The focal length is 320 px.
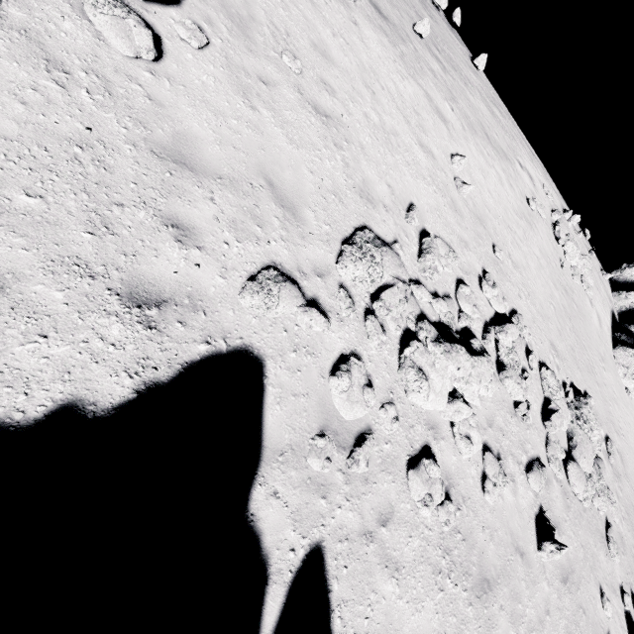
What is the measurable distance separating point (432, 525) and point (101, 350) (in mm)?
5951

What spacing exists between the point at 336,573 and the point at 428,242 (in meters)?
6.99

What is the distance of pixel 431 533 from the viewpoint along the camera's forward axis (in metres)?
5.58

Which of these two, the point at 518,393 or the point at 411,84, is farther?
the point at 411,84

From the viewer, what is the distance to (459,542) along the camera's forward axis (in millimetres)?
5977

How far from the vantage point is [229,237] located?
4.69 meters

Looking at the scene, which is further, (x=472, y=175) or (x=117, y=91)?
(x=472, y=175)

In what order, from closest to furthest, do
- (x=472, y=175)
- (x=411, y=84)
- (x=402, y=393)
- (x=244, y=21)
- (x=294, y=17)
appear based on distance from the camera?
(x=402, y=393) → (x=244, y=21) → (x=294, y=17) → (x=411, y=84) → (x=472, y=175)

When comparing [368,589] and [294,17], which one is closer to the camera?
[368,589]

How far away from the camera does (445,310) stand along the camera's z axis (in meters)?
7.77

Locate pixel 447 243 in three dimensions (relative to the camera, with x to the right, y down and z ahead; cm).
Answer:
(378, -214, 919)

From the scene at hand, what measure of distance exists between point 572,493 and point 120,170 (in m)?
13.9

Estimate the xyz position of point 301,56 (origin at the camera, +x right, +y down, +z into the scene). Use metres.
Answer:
(-0.36, -6.14, 7.48)

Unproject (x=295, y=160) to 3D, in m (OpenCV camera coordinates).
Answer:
(-0.42, -3.05, 6.20)

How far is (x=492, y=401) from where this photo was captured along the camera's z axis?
820 centimetres

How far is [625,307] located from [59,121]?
1165 inches

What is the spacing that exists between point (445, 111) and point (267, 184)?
10.6 meters

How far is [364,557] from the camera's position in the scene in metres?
4.59

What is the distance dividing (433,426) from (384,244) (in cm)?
395

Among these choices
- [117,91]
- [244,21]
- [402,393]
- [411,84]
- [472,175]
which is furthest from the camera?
[472,175]

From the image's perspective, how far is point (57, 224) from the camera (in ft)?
11.1

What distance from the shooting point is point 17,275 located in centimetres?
305

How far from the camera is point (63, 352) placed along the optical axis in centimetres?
312
